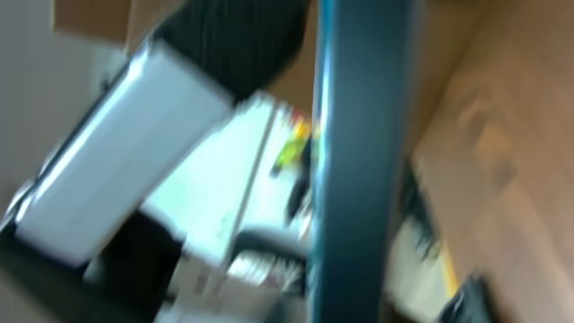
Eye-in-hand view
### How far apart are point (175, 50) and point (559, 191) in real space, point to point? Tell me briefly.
The distance separating point (175, 50) and point (559, 191) is roughly 42.4 centimeters.

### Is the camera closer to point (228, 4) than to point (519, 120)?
yep

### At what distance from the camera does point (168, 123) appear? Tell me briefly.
In camera coordinates, point (168, 123) has a depth of 26.2 centimeters.

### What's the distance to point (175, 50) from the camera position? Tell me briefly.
Seen from the camera, point (175, 50) lies at a depth of 23.3 centimeters.

